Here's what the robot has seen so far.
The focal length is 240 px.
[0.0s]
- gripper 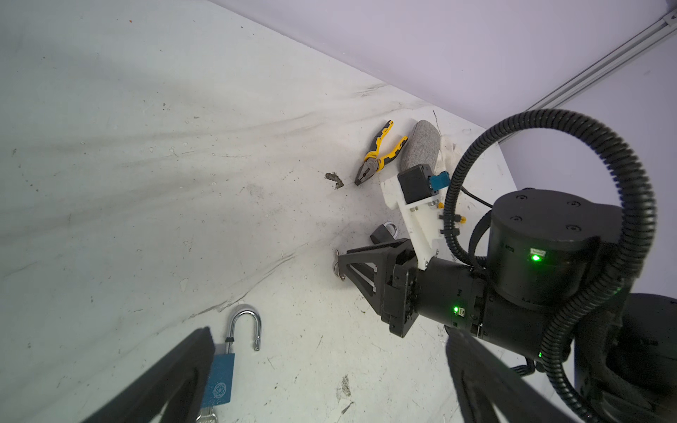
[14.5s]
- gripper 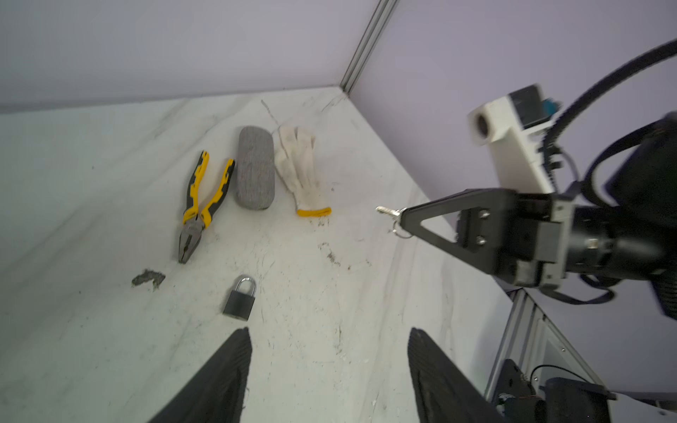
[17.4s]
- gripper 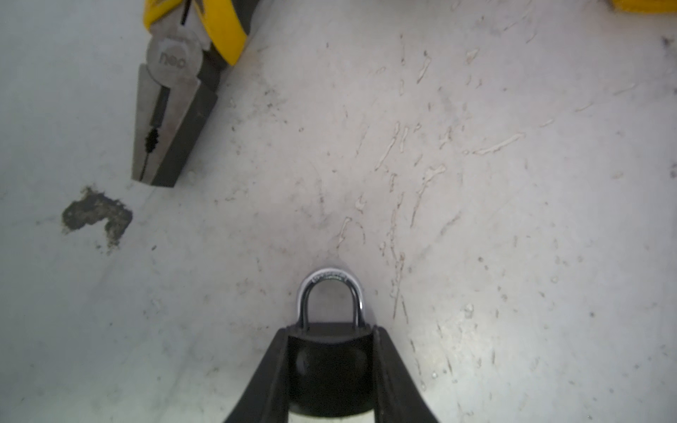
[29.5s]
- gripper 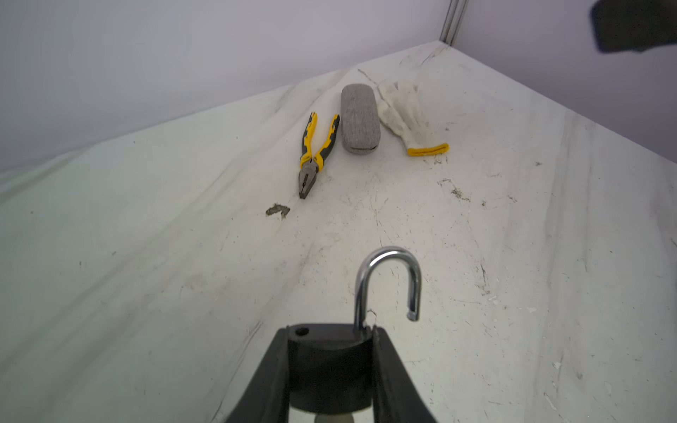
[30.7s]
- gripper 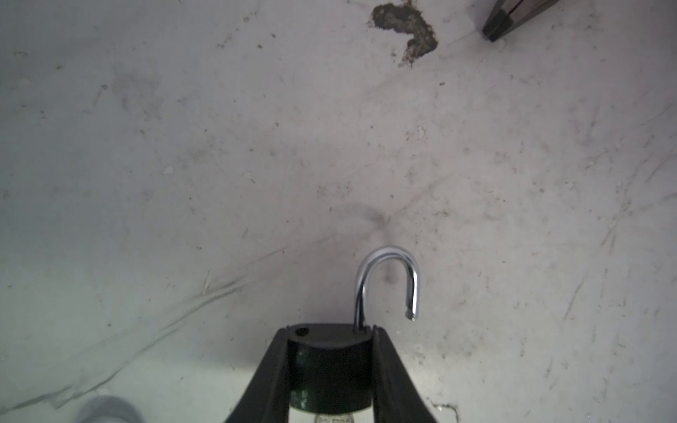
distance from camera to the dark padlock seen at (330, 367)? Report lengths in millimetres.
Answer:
approx. 81 millimeters
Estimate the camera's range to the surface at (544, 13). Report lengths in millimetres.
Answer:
approx. 110 millimeters
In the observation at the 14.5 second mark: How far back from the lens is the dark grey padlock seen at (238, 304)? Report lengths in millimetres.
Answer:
approx. 305 millimeters
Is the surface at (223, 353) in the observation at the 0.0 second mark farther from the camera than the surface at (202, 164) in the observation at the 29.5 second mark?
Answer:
no
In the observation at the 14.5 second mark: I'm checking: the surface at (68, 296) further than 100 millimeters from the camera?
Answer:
yes
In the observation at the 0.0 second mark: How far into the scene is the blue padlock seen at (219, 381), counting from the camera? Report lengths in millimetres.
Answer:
approx. 202 millimeters
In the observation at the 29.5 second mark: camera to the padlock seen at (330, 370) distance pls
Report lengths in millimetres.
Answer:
approx. 84 millimeters
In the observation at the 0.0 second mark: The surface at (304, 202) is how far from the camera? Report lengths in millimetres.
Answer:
approx. 323 millimeters
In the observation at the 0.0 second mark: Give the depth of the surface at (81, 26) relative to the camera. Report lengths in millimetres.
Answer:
approx. 275 millimeters
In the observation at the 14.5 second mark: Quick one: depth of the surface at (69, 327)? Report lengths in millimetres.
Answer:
approx. 240 millimeters
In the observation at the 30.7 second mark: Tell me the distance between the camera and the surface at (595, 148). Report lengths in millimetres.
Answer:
approx. 112 millimeters
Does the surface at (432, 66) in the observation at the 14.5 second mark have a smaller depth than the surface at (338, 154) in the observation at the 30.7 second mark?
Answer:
no
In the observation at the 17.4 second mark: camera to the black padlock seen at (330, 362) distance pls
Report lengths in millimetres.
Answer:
approx. 82 millimeters
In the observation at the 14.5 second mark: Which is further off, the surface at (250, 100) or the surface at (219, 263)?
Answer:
the surface at (250, 100)
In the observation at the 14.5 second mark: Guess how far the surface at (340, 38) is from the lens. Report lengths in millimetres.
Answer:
approx. 600 millimeters
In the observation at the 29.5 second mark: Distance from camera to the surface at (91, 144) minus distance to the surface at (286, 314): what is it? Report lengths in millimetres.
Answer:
approx. 159 millimeters
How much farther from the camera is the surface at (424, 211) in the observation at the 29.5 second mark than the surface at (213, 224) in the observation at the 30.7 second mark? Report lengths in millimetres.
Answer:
217 millimeters
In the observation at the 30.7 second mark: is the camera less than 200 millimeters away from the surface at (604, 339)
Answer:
yes
